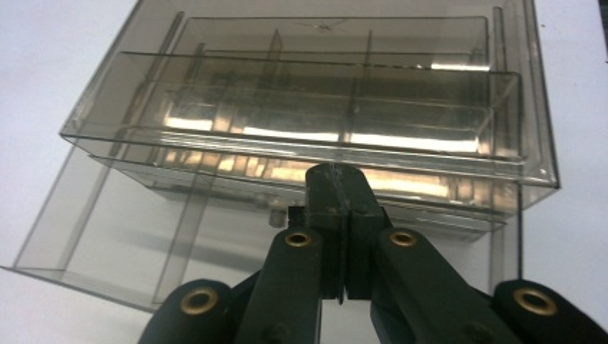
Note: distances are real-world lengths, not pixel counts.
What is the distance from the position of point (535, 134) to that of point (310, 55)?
0.550 ft

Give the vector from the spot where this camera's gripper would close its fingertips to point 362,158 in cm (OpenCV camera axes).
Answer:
(1.7, -1.2, 2.3)

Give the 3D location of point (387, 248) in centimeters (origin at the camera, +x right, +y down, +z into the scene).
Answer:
(1.9, 1.7, 6.8)

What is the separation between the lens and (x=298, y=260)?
0.065 meters

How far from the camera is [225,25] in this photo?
0.245 m

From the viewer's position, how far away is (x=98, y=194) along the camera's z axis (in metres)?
0.192

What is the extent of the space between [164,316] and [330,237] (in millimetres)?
41

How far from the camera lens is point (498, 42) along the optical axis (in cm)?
18.3

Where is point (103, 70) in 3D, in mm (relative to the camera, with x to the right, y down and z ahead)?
(-120, -61, 186)

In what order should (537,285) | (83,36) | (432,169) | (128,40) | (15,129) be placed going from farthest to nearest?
(83,36) → (15,129) → (128,40) → (432,169) → (537,285)

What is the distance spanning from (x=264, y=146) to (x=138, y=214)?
176mm

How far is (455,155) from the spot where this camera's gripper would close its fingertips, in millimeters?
58

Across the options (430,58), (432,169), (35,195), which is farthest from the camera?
(35,195)

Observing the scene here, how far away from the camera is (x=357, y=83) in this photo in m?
0.170

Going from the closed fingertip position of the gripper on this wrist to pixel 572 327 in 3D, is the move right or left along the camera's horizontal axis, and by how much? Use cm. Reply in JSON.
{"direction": "right", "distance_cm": 3.5}

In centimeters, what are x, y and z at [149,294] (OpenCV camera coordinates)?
(-11.5, 9.2, 23.2)

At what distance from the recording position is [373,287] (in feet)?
0.248

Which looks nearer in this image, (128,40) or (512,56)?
(512,56)

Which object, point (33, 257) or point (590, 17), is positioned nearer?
point (33, 257)

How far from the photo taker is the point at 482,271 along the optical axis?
0.197 m

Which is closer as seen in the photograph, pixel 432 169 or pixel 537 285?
pixel 537 285

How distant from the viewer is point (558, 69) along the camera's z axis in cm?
24.8

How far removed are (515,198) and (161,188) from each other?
8.75 inches

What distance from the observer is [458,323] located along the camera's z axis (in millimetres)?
49

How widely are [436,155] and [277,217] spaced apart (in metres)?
0.135

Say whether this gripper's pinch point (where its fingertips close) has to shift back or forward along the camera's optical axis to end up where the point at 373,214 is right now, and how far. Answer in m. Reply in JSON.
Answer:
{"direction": "back", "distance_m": 0.036}

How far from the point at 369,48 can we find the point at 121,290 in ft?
0.867
